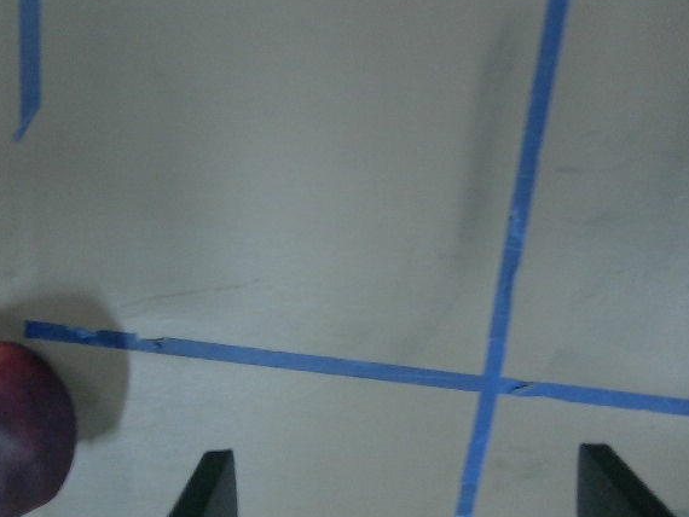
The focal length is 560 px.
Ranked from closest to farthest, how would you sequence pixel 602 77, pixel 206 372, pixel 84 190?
pixel 602 77
pixel 84 190
pixel 206 372

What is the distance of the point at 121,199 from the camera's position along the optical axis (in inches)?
11.10

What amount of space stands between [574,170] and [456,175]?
2.28 inches

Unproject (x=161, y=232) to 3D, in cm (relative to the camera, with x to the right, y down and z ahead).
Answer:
(-9.2, -1.3, 28.6)

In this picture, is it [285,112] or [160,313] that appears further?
[160,313]

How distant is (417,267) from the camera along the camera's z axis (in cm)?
28.6

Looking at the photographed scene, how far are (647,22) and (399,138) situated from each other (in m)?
0.125

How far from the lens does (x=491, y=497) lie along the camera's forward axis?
318 mm

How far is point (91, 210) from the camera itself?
284mm

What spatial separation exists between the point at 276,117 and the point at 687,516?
0.321 m

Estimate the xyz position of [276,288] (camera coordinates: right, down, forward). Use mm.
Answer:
(-35, 15, 291)

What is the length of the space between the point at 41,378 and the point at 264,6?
0.212 meters

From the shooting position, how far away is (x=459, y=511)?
1.053 ft

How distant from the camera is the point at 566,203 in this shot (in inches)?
10.86

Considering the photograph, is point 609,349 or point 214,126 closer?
point 214,126

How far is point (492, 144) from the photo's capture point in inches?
10.63

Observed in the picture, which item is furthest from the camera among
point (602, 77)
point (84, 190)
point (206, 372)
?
point (206, 372)

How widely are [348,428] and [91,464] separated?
0.483 ft

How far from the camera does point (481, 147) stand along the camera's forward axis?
0.888 feet

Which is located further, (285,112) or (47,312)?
(47,312)

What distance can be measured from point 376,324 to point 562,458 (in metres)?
0.132

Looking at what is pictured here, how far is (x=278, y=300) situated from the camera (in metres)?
0.293

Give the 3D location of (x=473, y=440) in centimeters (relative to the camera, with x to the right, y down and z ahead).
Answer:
(7.1, 10.1, 31.0)
